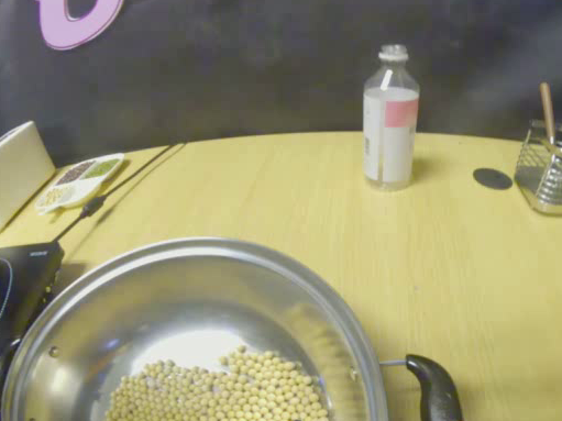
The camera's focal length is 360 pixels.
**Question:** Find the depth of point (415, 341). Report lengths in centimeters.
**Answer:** About 23.5 centimeters.

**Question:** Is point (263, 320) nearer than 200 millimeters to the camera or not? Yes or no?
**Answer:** No.

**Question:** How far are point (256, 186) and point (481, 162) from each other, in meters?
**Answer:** About 0.315 meters.

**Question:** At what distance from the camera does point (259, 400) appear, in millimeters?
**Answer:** About 217 millimeters.

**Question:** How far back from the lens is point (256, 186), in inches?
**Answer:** About 18.1 inches.

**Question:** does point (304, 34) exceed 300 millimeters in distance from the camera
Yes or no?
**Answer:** Yes.

